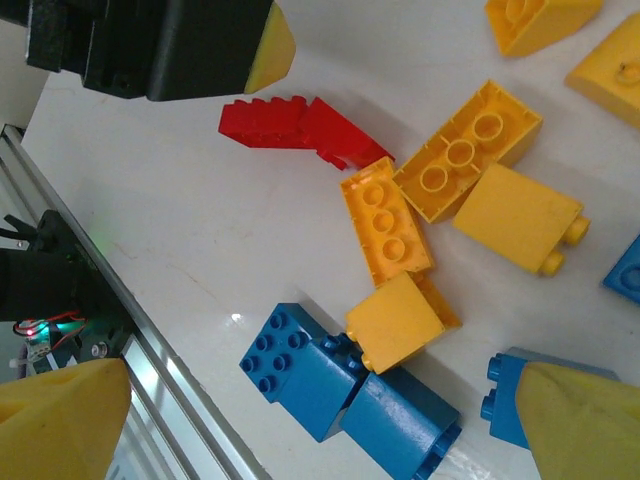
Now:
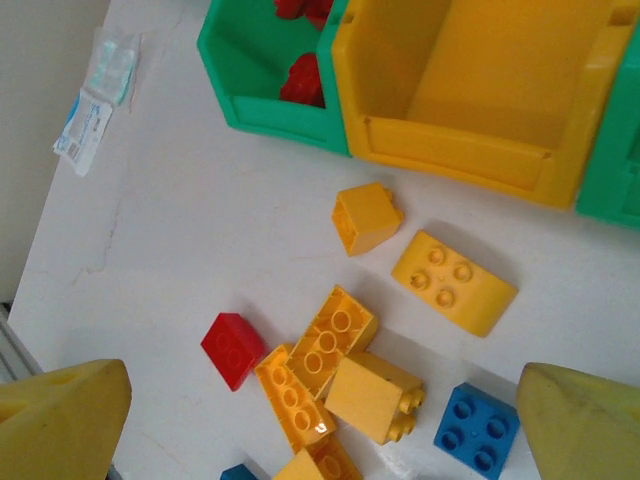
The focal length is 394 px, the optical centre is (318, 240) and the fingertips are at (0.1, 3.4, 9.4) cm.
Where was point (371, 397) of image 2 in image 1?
[528, 213]
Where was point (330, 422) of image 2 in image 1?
[429, 257]
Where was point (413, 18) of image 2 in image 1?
out of view
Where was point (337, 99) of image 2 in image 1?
out of view
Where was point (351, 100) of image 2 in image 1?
out of view
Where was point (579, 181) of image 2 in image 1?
out of view
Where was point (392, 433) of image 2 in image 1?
[551, 260]
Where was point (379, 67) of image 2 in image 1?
out of view
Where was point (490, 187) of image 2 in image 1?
out of view
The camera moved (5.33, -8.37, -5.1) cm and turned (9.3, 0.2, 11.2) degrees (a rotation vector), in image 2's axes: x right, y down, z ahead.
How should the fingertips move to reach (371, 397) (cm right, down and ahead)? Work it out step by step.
In image 1: (528, 213)
Lens distortion: small
Corrected for the turn = (528, 213) rotated by (-9.3, -0.2, -11.2) degrees = (522, 237)
Disparity in y = 237 − 397 = -160 px
Pixels from centre = 237 − 240 = -3 px
Depth = (focal length × move down − pixels from centre × move ahead) / disparity = (394 × (-8.37) − (-3) × (-5.1)) / (-160) = (-3297.78 − 15.3) / (-160) = -3313.08 / (-160) = 20.7 cm
Right of the camera = (x − centre x) × depth / focal length = (371 − 318) × 20.7 / 394 = 2.8 cm
Down from the camera = (y − centre y) × depth / focal length = (397 − 240) × 20.7 / 394 = 8.2 cm
Offset = (right, down, depth) − fingertips = (2.8, 8.2, 20.7) − (0.1, 3.4, 9.4) = (2.7, 4.8, 11.3) cm
Between the fingers? no
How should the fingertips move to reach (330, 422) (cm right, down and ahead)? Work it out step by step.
In image 1: (429, 257)
Lens distortion: small
Corrected for the turn = (429, 257) rotated by (-9.3, -0.2, -11.2) degrees = (437, 299)
Disparity in y = 299 − 422 = -123 px
Pixels from centre = 299 − 240 = 59 px
Depth = (focal length × move down − pixels from centre × move ahead) / disparity = (394 × (-8.37) − 59 × (-5.1)) / (-123) = (-3297.78 − (-300.9)) / (-123) = -2996.88 / (-123) = 24.4 cm
Right of the camera = (x − centre x) × depth / focal length = (330 − 318) × 24.4 / 394 = 0.7 cm
Down from the camera = (y − centre y) × depth / focal length = (422 − 240) × 24.4 / 394 = 11.3 cm
Offset = (right, down, depth) − fingertips = (0.7, 11.3, 24.4) − (0.1, 3.4, 9.4) = (0.6, 7.9, 15.0) cm
Between the fingers? no
